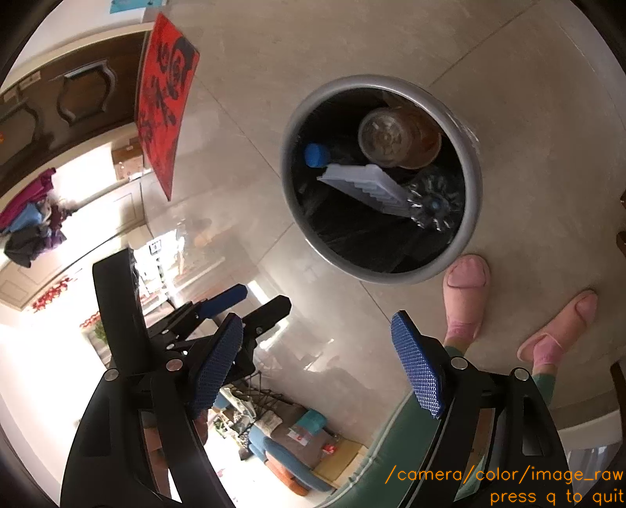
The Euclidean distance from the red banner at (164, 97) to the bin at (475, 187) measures 135.1 cm.
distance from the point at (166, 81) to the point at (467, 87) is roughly 124.4 cm
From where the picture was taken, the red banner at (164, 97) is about 83.3 cm away.
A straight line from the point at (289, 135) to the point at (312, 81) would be 29.6 cm long.
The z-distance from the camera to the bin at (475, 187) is 14.2 cm.
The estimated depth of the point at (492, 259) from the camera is 36.2 cm.
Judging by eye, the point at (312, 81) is 40.7 cm from the camera.
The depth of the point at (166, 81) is 76.0 cm.
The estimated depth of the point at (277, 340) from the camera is 120.1 cm.
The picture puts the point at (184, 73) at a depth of 64.4 cm.
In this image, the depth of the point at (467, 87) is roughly 25.0 cm.
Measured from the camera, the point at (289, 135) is 23.0 cm away.
